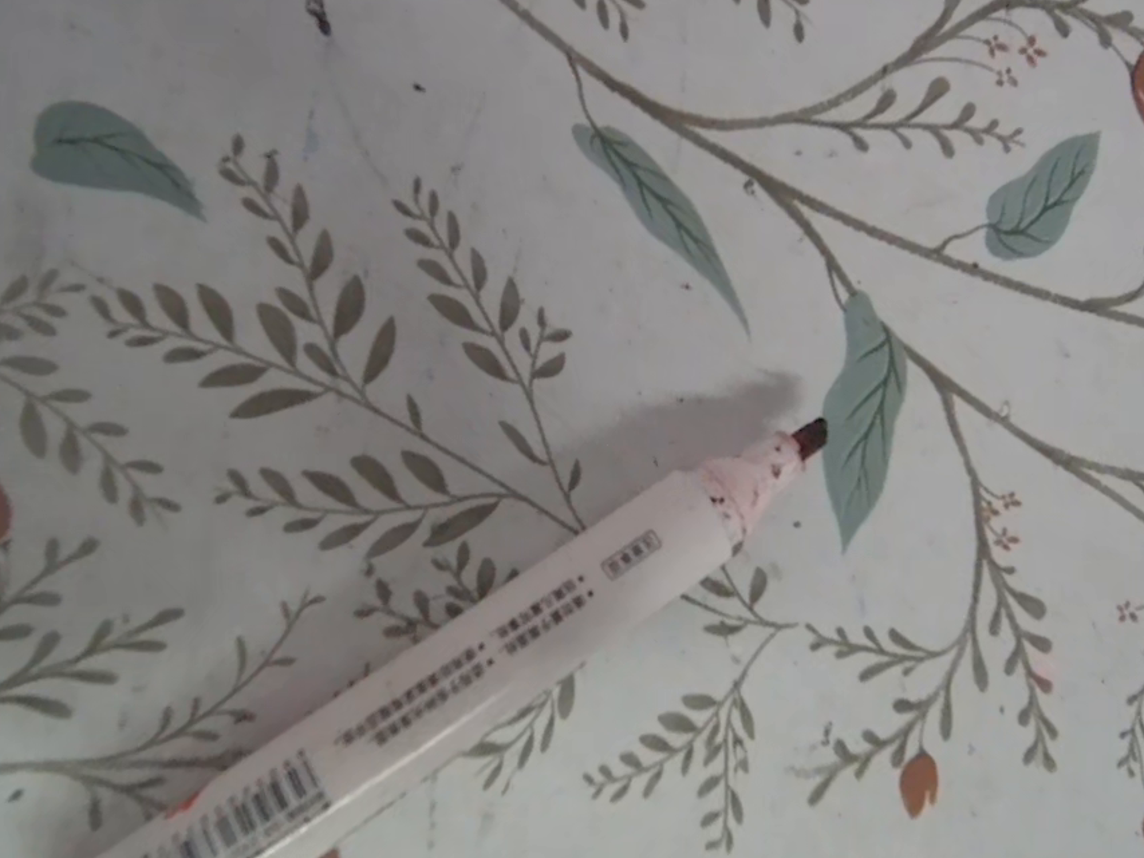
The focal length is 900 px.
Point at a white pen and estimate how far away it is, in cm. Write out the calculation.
Location: (430, 696)
Edges: (399, 653), (465, 749)
Apparent size = sqrt((465 - 399)^2 + (749 - 653)^2) = 116 px
Actual size: about 1.5 cm
Depth = focal length * actual size / apparent size = 900 * 1.5 / 116 = 11.6 cm
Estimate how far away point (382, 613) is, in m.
0.137
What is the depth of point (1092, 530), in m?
0.170
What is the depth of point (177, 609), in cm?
13.0
